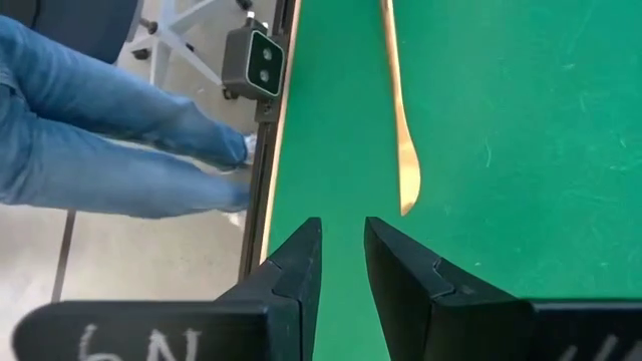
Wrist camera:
Operator: Left or right: which way must the jaws travel to line up with the tan-brown utensil at (406, 153)?
Robot: right
Operator: What's the approach distance from the fingertips to the tan-brown utensil at (406, 153)? Use cm. No need to be exact. Digits only.
Robot: 14
